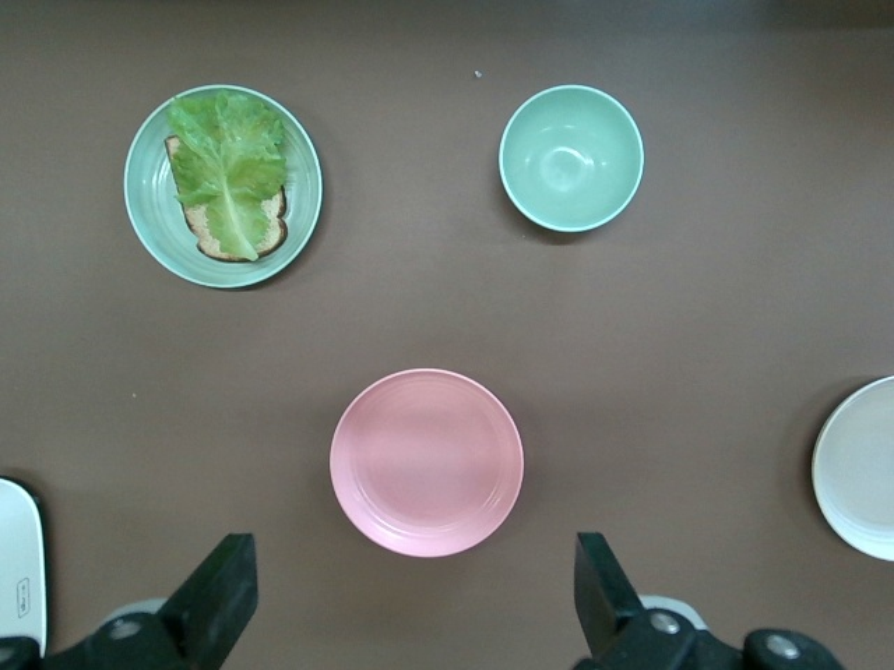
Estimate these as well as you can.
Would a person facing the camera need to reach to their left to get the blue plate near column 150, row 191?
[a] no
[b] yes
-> [a] no
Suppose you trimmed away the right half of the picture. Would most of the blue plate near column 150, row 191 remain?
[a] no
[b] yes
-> [b] yes
